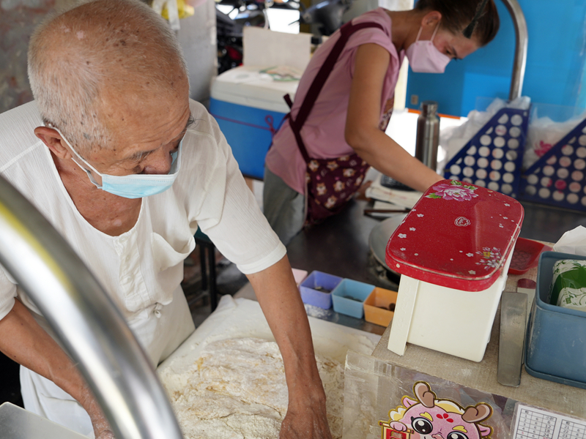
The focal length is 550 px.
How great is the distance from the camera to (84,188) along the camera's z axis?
3.72ft

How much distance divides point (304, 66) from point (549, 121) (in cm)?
191

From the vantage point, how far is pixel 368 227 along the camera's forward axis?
208 centimetres

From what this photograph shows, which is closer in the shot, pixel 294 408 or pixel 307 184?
pixel 294 408

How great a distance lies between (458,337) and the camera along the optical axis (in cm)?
81

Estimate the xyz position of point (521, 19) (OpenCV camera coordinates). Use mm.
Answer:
(1033, -904, 2426)

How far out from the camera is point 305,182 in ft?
7.05

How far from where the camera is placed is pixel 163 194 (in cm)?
122

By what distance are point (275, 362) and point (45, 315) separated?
3.39ft

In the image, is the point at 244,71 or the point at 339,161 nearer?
the point at 339,161

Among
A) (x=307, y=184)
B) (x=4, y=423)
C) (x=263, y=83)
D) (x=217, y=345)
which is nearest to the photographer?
(x=4, y=423)

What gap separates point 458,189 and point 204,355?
2.47ft

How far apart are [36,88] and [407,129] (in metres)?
4.36

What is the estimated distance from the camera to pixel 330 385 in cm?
126

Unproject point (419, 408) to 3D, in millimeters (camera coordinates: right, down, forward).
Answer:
(187, 280, 816)

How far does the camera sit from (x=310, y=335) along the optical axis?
50.1 inches

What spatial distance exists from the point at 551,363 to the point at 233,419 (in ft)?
2.18

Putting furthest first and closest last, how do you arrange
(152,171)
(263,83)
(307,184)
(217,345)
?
(263,83) → (307,184) → (217,345) → (152,171)

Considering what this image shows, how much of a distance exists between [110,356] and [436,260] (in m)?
0.53

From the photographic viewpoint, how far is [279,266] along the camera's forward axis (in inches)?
50.9

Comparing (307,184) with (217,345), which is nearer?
(217,345)

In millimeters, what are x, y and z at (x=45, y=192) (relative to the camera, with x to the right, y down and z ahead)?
(-499, -54, 1098)

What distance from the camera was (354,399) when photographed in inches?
34.9
